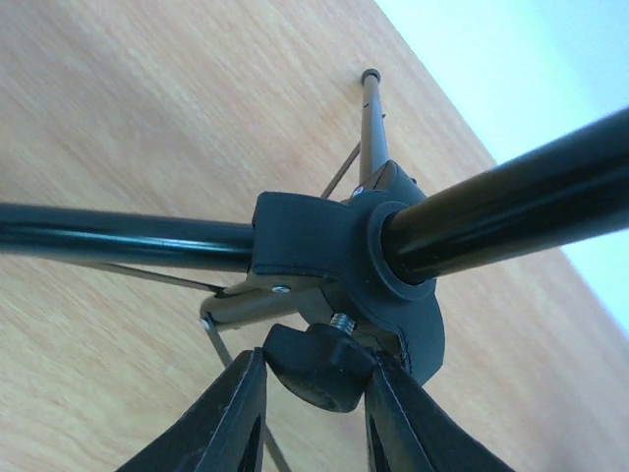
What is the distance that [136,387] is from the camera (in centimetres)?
19.9

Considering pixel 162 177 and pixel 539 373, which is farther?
pixel 539 373

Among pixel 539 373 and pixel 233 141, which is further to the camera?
pixel 539 373

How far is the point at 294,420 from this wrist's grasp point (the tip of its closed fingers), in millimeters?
172

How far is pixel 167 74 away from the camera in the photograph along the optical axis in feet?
0.868

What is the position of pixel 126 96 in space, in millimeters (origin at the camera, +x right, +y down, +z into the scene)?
(-117, -86, 242)

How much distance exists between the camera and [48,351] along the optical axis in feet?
0.599

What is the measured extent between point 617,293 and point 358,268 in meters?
0.647

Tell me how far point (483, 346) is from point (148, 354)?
0.314 m

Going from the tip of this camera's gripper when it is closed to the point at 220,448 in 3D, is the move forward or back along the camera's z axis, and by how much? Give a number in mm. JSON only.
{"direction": "back", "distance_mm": 39}

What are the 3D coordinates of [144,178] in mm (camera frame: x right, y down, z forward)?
(-101, -33, 234)

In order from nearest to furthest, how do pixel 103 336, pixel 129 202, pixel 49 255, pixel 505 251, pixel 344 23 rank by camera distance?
pixel 505 251 < pixel 49 255 < pixel 103 336 < pixel 129 202 < pixel 344 23

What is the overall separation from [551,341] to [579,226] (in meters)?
0.490

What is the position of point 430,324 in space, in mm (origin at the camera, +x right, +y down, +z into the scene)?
(32, 24, 103)

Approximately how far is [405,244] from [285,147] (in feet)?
0.766

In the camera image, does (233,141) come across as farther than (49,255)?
Yes

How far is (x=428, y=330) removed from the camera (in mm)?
102

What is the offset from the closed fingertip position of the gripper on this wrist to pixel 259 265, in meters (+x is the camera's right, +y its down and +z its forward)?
(-0.012, -0.027, -0.009)

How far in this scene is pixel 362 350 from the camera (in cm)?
8.4

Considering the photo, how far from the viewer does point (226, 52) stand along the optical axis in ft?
0.986

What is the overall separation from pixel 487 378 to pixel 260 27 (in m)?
0.385

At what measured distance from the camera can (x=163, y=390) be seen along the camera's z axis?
206 millimetres

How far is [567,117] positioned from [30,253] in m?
0.522

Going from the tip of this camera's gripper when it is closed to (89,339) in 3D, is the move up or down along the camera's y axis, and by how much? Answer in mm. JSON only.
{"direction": "down", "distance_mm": 20}

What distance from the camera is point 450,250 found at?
0.262ft

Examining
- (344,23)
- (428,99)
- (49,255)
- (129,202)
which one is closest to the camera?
(49,255)

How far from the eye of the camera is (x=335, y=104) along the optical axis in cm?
35.8
